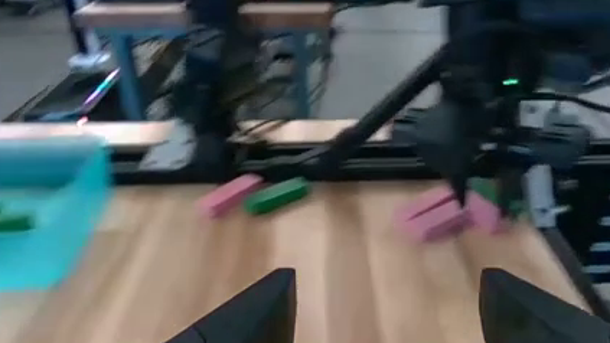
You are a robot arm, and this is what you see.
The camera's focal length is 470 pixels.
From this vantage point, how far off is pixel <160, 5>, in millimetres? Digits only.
1617
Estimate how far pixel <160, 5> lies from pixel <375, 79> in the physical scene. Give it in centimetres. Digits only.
188.8
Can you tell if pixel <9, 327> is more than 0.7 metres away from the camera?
nope
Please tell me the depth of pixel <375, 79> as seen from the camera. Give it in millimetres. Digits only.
3244
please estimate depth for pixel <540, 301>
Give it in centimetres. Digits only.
8.1
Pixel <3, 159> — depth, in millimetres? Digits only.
569
